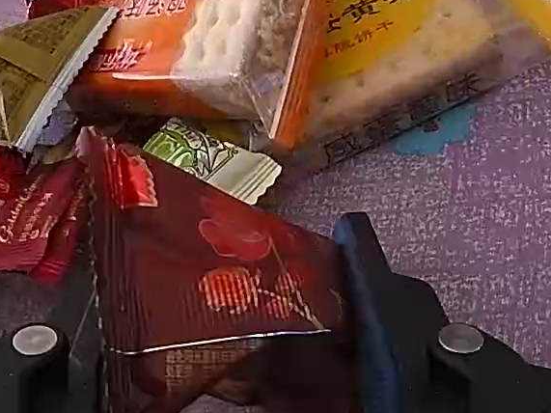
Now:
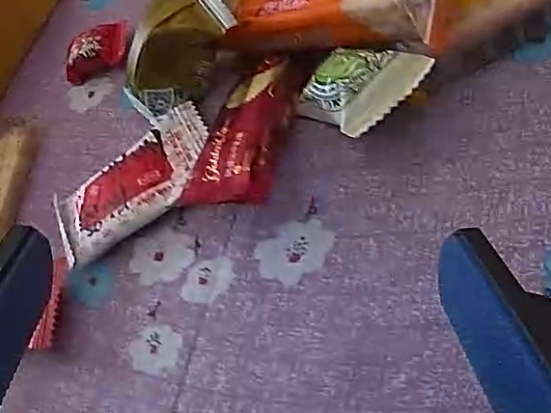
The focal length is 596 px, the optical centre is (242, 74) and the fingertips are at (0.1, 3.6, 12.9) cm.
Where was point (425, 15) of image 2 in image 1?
[273, 98]
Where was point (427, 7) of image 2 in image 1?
[279, 86]
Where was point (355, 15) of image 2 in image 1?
[187, 87]
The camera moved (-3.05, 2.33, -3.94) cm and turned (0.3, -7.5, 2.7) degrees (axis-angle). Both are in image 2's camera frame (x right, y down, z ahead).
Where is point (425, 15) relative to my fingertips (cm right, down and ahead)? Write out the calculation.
In image 1: (273, 98)
Lens distortion: small
With the camera's turn undone = (273, 98) rotated by (-0.3, 7.5, -2.7) degrees = (353, 98)
Disparity in y = 98 − 15 = 83 px
Pixels from centre = 98 − 74 = 24 px
Depth = (focal length × move down − pixels from centre × move ahead) ÷ disparity = (596 × 2.33 − 24 × (-3.94)) ÷ 83 = (1388.68 − (-94.56)) ÷ 83 = 1483.24 ÷ 83 = 17.9 cm
Right of the camera ≈ 5.7 cm
Down from the camera ≈ -1.8 cm
From the fingertips = (right, down, depth) − fingertips = (5.7, -1.8, 17.9) − (0.1, 3.6, 12.9) = (5.6, -5.4, 5.0) cm
Would closing now pinch that exact spot? no
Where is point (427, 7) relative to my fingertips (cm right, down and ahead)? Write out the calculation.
In image 1: (279, 86)
Lens distortion: small
With the camera's turn undone = (279, 86) rotated by (-0.3, 7.5, -2.7) degrees = (359, 86)
Disparity in y = 86 − 7 = 79 px
Pixels from centre = 86 − 74 = 12 px
Depth = (focal length × move down − pixels from centre × move ahead) ÷ disparity = (596 × 2.33 − 12 × (-3.94)) ÷ 79 = (1388.68 − (-47.28)) ÷ 79 = 1435.96 ÷ 79 = 18.2 cm
Right of the camera ≈ 5.9 cm
Down from the camera ≈ -2.1 cm
From the fingertips = (right, down, depth) − fingertips = (5.9, -2.1, 18.2) − (0.1, 3.6, 12.9) = (5.8, -5.7, 5.3) cm
Would closing now pinch that exact spot? no
